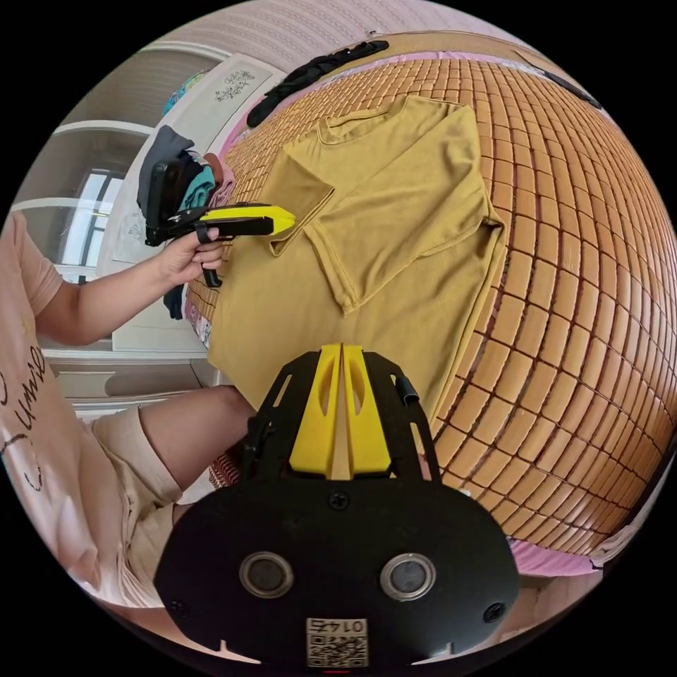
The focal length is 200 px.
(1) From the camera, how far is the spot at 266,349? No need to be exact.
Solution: approx. 250 mm
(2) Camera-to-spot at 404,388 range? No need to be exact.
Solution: approx. 84 mm
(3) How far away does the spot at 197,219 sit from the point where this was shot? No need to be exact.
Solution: approx. 162 mm
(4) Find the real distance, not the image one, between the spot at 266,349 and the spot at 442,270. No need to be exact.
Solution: approx. 220 mm
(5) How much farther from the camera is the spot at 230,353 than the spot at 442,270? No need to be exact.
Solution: approx. 182 mm
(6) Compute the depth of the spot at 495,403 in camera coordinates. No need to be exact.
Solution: approx. 110 mm
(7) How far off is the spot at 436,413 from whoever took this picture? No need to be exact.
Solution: approx. 132 mm
